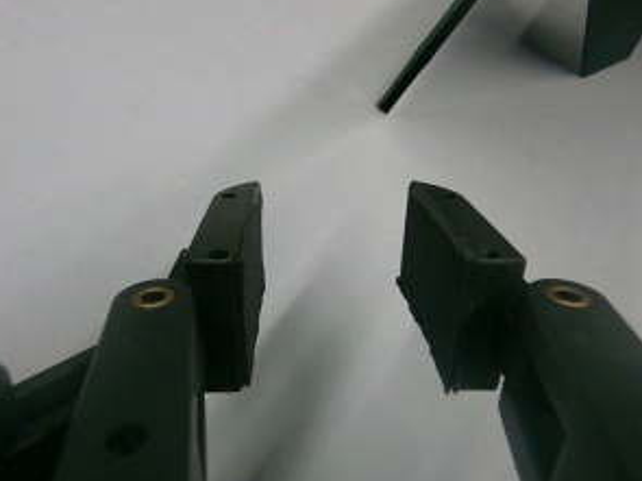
Q1. What distance is the point at (473, 273) from the camera at in centimeters? Number only.
A1. 7.9

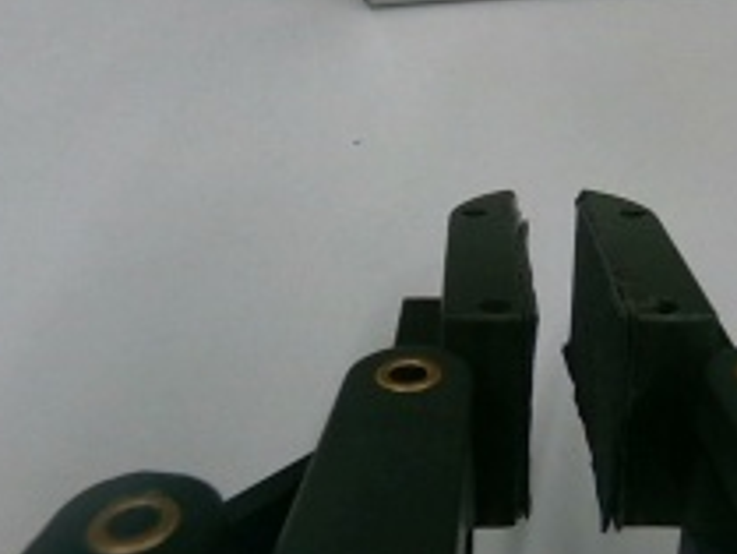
Q2. What distance is the point at (622, 280) from the camera at in centimeters? Number only.
A2. 8.3

